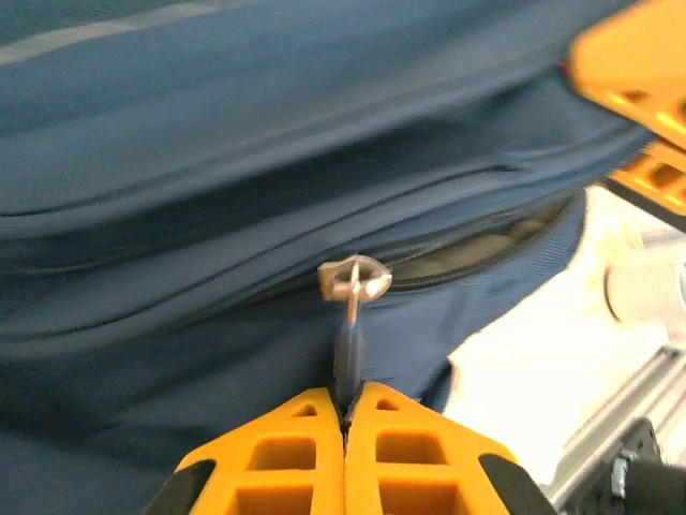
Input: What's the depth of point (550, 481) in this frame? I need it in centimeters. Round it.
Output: 37 cm
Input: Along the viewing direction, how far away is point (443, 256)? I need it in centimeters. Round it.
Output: 11 cm
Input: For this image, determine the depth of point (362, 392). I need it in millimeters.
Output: 87 mm
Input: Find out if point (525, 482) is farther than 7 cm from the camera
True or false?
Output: false
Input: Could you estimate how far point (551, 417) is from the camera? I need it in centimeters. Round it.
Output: 39 cm
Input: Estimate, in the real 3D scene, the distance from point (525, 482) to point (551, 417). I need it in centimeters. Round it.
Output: 40 cm
